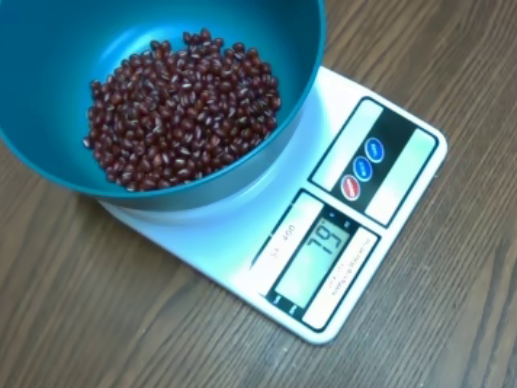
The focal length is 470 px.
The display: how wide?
21 mm
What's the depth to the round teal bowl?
267 mm
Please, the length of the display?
51 mm
